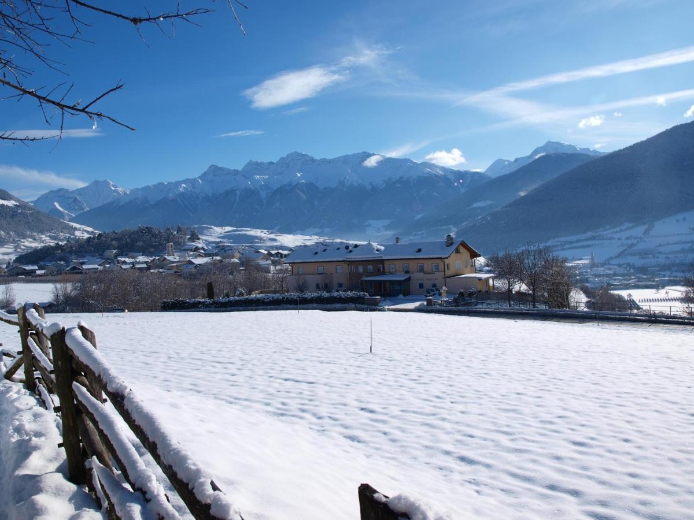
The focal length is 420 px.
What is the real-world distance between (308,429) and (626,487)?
4163mm

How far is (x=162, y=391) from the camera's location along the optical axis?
26.9 feet

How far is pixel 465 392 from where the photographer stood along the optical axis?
8.51m

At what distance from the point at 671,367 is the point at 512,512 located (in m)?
9.65

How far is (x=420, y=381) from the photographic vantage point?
9.48 meters

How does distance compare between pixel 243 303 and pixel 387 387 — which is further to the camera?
pixel 243 303

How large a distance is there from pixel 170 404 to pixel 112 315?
78.7ft

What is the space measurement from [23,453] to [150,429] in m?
2.18

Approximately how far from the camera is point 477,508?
165 inches

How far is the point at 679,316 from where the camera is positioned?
23.8 metres

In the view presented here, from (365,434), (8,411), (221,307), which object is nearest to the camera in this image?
(8,411)

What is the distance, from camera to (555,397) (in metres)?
8.09

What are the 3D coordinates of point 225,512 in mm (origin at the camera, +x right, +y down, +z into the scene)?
(-459, 952, 1582)

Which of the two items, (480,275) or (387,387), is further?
(480,275)

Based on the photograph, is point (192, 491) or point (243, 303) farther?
point (243, 303)

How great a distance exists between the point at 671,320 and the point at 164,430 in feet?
96.2

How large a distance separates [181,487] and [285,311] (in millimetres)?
27260

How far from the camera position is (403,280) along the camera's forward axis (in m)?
45.7

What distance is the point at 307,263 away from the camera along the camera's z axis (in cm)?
5159

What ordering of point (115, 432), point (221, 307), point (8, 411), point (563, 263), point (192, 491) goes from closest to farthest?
point (192, 491) → point (115, 432) → point (8, 411) → point (221, 307) → point (563, 263)

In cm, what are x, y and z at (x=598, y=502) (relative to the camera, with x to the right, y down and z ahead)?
(258, 249, 431)

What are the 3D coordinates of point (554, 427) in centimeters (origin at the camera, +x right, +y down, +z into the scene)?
(318, 257, 643)

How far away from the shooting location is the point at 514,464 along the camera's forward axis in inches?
205
